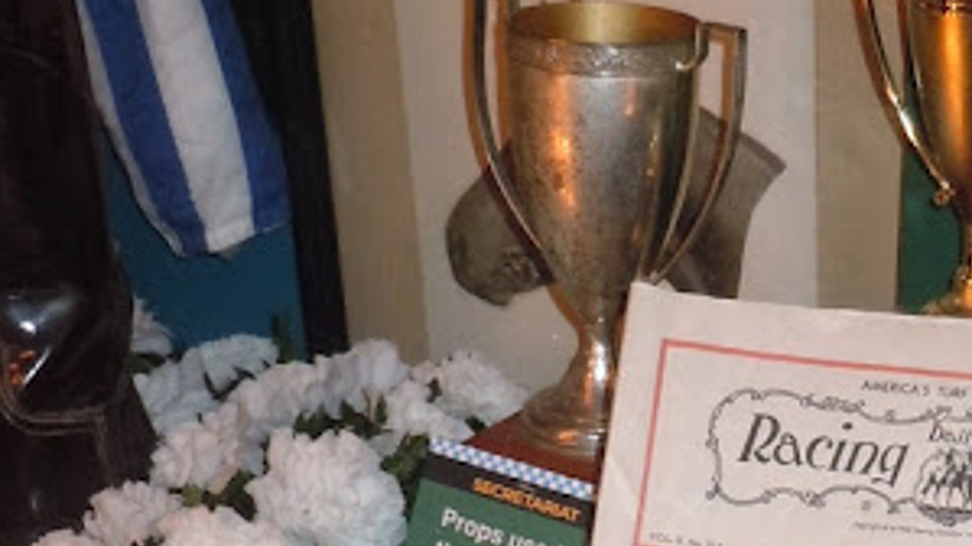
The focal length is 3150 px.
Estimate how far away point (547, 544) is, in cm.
143.3
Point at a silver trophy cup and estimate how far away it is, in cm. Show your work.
Pixel: (599, 167)
Endpoints: (590, 463), (603, 4)
Apparent size = sqrt((603 - 590)**2 + (463 - 4)**2) = 459 px
True size ~ 21.6 cm
Depth = focal length * true size / apparent size = 3150 * 21.6 / 459 = 148.2 cm
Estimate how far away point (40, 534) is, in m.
1.538
